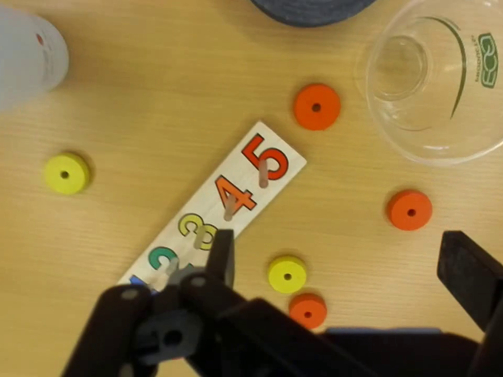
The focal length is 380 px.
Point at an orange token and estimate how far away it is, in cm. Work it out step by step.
Location: (309, 309)
Edges: (292, 298), (324, 320)
Apparent span = √((324 − 292)² + (320 − 298)²) = 39 px
Physical span ≈ 3.8 cm
Distance from the camera = focal length × physical span / apparent span = 380 × 3.8 / 39 = 37.0 cm
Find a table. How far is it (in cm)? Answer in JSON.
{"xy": [154, 105], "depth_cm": 31.9}
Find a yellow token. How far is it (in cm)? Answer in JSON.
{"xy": [286, 275], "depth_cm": 36.5}
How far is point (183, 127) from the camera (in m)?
0.325
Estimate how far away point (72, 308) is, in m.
0.390
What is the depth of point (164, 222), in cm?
35.5
